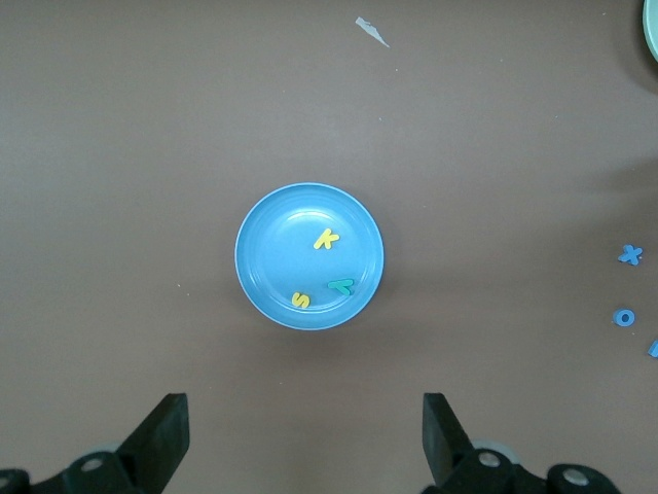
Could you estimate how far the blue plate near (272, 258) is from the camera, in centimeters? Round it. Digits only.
55

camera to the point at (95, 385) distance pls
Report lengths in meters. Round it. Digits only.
0.59

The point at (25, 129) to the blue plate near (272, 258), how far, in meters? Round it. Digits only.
0.38

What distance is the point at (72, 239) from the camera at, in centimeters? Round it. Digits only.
56

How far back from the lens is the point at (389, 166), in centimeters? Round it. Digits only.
53

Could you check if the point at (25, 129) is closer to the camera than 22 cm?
no

